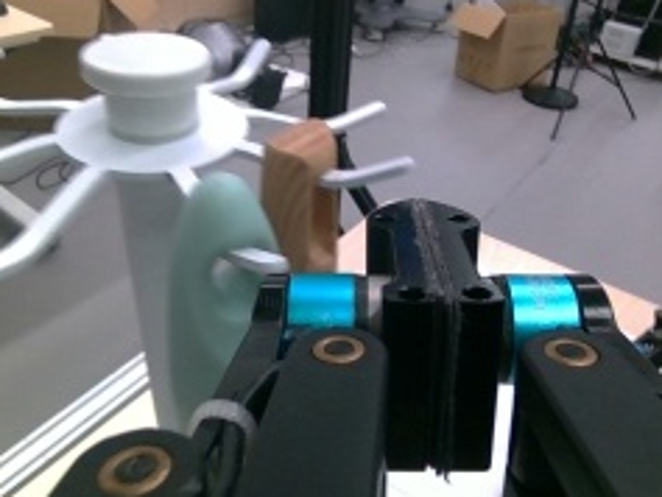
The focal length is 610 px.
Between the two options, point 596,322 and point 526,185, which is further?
point 526,185

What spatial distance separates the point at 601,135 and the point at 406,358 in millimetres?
2887

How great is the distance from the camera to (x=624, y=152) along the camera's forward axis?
254.3 cm

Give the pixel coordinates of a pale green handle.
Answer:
(222, 277)

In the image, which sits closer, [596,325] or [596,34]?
[596,325]

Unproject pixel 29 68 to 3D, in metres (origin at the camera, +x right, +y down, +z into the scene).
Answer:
(-1.079, -0.648, 2.176)

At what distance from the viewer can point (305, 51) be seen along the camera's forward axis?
126.05 inches

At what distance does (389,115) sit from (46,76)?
1.374 metres

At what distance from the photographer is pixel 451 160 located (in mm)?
2379

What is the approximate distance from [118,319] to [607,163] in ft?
6.454

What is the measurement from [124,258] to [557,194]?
1.522 m

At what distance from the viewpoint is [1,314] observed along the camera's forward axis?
1.539 m

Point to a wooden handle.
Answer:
(305, 188)

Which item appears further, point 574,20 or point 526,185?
point 574,20

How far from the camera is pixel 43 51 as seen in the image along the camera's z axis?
2128 millimetres

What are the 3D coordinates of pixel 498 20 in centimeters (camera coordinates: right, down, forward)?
(79.2, -107.5, 277.2)

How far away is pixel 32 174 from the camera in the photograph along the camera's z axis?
206.9cm

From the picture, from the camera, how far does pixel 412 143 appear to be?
2.462 meters

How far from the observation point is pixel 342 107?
160.5cm
